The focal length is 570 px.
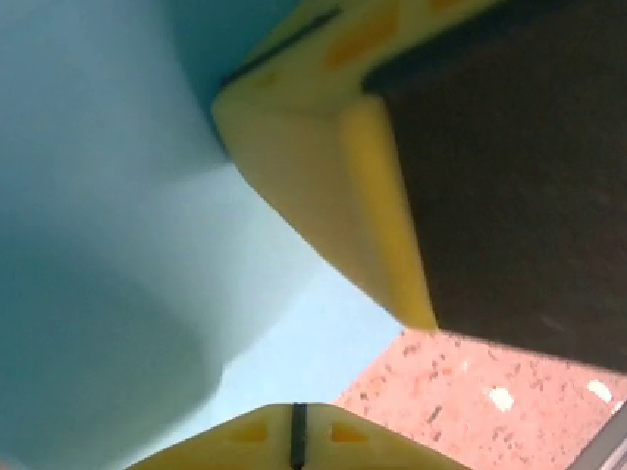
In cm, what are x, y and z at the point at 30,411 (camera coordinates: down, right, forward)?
(2.7, -4.3, 8.4)

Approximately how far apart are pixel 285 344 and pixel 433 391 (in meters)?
0.057

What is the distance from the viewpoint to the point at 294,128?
0.197 ft

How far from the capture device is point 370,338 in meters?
0.126

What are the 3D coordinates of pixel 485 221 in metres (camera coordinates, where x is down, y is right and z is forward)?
(-0.001, 0.016, 0.056)

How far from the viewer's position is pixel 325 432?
0.080 m

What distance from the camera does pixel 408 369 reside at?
139 mm

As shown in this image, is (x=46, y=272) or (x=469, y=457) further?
(x=469, y=457)

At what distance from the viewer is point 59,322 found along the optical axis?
82 millimetres

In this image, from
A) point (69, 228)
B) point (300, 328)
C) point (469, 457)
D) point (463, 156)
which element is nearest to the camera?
point (463, 156)

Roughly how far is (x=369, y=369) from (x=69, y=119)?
0.085 m

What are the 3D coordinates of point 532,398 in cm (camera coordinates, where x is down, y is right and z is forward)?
(5.3, 7.0, 18.7)

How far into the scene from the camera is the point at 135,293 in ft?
0.287

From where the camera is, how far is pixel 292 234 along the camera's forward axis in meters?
0.103

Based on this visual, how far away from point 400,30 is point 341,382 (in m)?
0.088

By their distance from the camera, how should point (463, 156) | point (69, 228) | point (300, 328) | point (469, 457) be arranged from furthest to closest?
1. point (469, 457)
2. point (300, 328)
3. point (69, 228)
4. point (463, 156)

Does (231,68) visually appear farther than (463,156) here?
Yes

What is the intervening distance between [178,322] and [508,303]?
0.176 ft

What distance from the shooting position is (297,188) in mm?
70

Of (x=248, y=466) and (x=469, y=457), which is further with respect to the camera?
(x=469, y=457)

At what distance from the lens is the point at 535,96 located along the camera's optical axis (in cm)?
4.5

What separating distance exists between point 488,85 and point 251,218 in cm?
5.7

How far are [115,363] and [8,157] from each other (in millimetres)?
37
